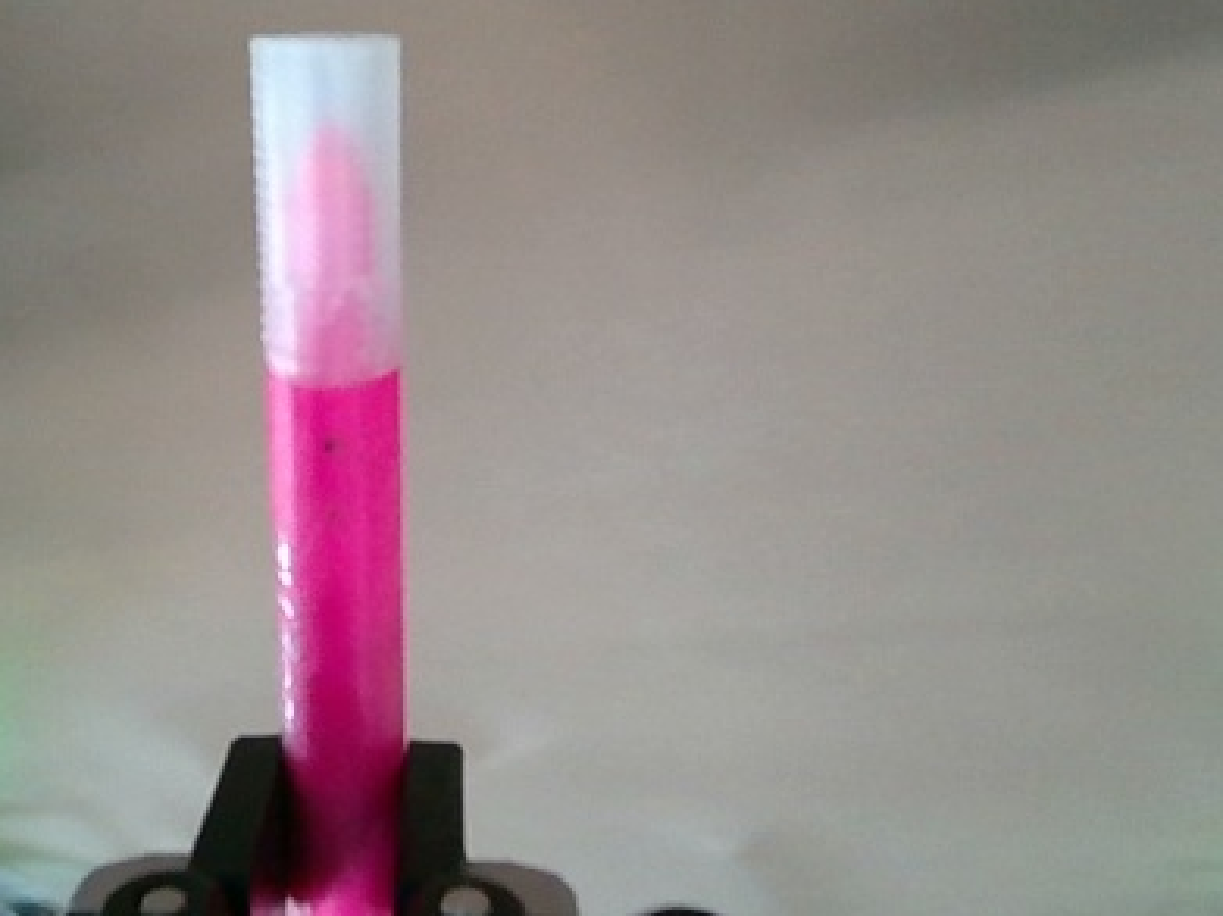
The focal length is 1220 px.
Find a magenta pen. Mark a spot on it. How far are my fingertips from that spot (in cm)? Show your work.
Where the fingertips would meet: at (353, 814), depth ~ 16.4 cm
Magenta pen: at (329, 651), depth ~ 13.8 cm
Ahead = object depth - fingertip depth = 13.8 - 16.4 = -2.6 cm
Right of the fingertips ~ -0.1 cm
Down from the fingertips ~ -2.8 cm
Total distance = sqrt(ahead**2 + right**2 + down**2) = sqrt((-2.6)**2 + (-0.1)**2 + (-2.8)**2) = 3.8 cm
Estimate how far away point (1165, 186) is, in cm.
27.6
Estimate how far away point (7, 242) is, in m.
0.362
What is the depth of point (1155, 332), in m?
0.310
